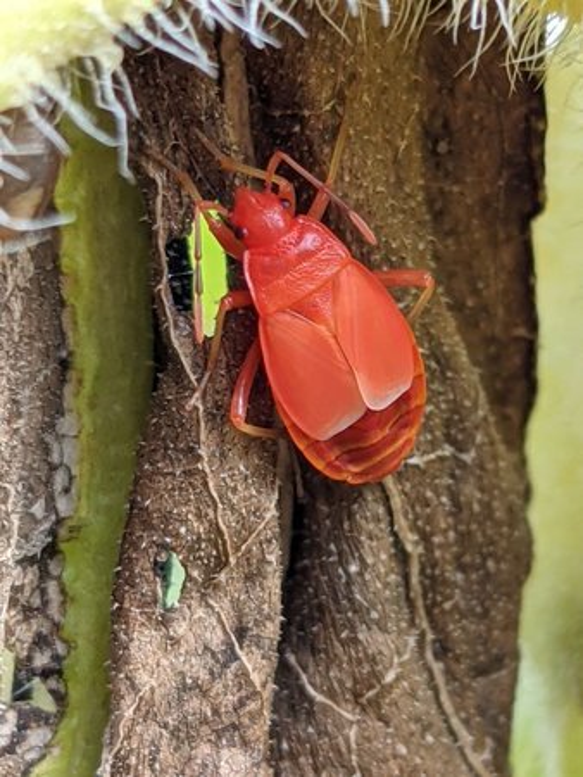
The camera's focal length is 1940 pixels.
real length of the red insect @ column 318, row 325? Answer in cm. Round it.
About 1 centimeter
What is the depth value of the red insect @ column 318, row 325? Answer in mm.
About 57 millimeters
